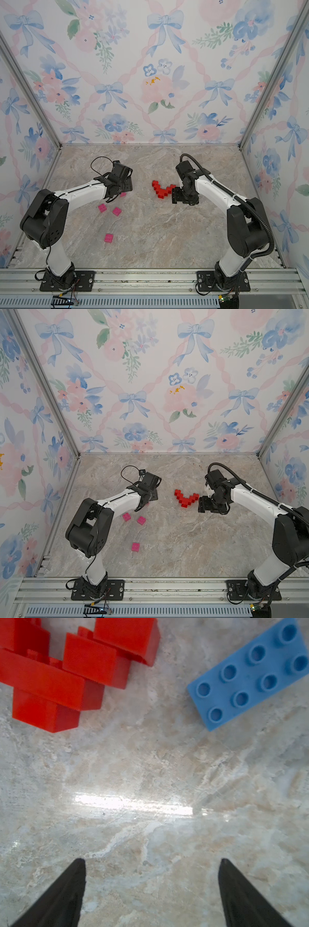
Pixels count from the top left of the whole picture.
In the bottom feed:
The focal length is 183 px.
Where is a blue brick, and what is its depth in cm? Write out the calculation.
Position in the image: (249, 672)
Endpoints: (237, 650), (266, 698)
Size in pixels = √((266 − 237)² + (698 − 650)²) = 56 px
Actual size ≈ 3.2 cm
Distance = focal length × actual size ÷ size in pixels = 183 × 3.2 ÷ 56 = 10.5 cm
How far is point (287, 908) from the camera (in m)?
0.17
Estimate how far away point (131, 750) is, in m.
0.15
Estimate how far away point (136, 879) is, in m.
0.19
